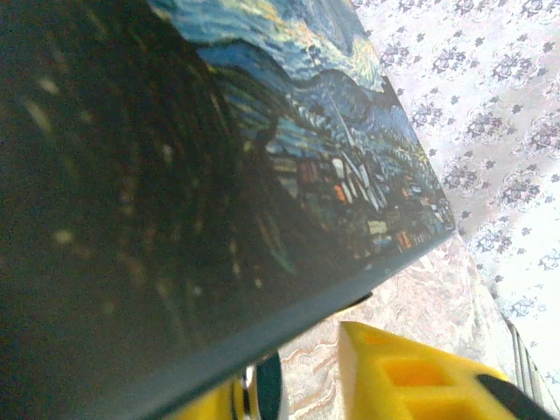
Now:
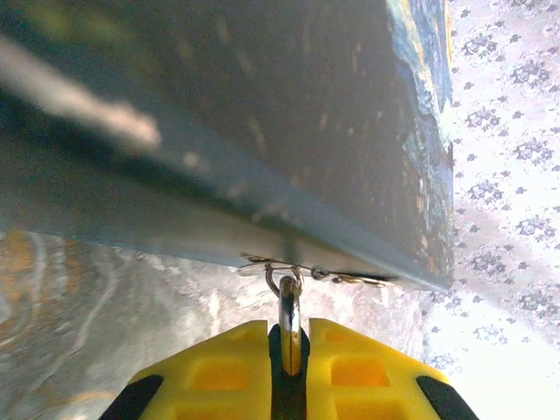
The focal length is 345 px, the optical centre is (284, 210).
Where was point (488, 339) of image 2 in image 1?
[557, 266]
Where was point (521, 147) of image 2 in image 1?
[497, 68]
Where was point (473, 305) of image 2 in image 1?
[525, 238]
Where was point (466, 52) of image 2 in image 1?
[404, 9]
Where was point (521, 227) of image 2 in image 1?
[534, 142]
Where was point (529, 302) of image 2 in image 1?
out of view
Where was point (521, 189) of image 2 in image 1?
[516, 107]
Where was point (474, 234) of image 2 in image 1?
[492, 169]
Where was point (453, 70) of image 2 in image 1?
[400, 30]
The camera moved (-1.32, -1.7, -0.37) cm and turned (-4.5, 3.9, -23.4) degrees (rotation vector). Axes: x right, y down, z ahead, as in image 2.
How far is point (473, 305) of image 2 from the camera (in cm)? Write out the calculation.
Match in image 1: (525, 238)
Lens distortion: small
With the camera's turn undone = (525, 238) rotated by (4.5, -3.9, 23.4) degrees = (466, 295)
Parallax in y = 295 − 305 = -10 px
Pixels from centre = 295 − 210 = 85 px
Depth = (focal length × move down − pixels from centre × move ahead) ÷ parallax = (345 × (-1.7) − 85 × (-0.37)) ÷ (-10) = (-586.5 − (-31.45)) ÷ (-10) = -555.05 ÷ (-10) = 55.5 cm
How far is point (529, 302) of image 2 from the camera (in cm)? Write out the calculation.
Match in image 1: out of view, so can't triangulate
Depth ≈ 52.5 cm
